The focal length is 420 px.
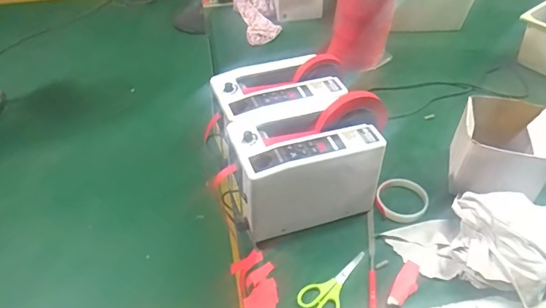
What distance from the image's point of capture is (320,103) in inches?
27.20

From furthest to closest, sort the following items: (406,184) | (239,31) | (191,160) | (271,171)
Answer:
(191,160) > (239,31) > (406,184) > (271,171)

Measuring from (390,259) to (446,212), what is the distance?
15.3cm

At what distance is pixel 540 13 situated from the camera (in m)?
0.979

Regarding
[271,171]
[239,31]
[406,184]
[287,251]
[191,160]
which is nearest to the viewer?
[271,171]

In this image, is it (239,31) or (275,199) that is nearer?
(275,199)

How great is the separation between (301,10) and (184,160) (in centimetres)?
91.3

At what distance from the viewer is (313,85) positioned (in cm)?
72.6

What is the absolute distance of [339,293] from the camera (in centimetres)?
59.1

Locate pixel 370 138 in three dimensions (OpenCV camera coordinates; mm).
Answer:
(142, -22, 617)

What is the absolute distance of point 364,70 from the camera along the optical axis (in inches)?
38.75

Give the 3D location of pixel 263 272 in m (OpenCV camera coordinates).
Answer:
(-0.014, 0.173, 0.621)

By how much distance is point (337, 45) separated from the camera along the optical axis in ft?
3.227

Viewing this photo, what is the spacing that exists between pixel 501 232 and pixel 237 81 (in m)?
0.465

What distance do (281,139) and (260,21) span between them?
60.4 centimetres

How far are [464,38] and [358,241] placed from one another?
2.442 feet

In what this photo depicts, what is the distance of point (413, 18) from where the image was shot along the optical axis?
1.144 m

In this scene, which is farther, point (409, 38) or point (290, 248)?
point (409, 38)

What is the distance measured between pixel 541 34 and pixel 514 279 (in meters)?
0.651

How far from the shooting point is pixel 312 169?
23.83 inches

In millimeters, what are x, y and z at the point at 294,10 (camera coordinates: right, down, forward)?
(61, -402, 1192)

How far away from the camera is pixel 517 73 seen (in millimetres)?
981

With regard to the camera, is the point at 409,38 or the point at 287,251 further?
the point at 409,38
